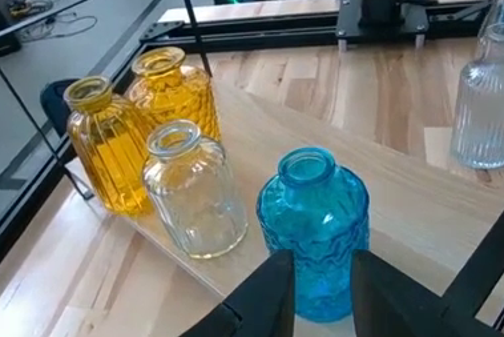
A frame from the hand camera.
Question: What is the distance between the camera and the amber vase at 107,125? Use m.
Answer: 0.326 m.

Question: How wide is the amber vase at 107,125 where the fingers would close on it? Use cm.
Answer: 5.8 cm.

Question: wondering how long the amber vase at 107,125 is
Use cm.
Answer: 11.6 cm.

